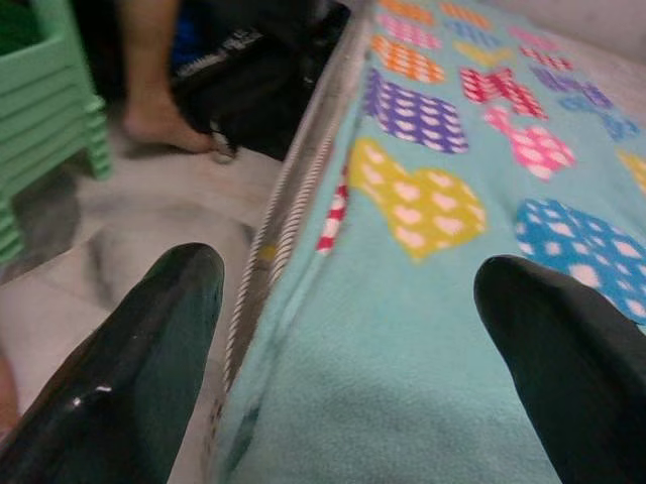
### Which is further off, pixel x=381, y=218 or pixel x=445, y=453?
The farther one is pixel x=381, y=218.

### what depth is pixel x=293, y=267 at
22.9 cm or so.

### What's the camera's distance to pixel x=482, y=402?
Maybe 19.8 cm.

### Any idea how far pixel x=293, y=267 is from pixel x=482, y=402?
Roughly 11.8 cm.

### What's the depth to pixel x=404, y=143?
Somewhere near 37.6 cm.

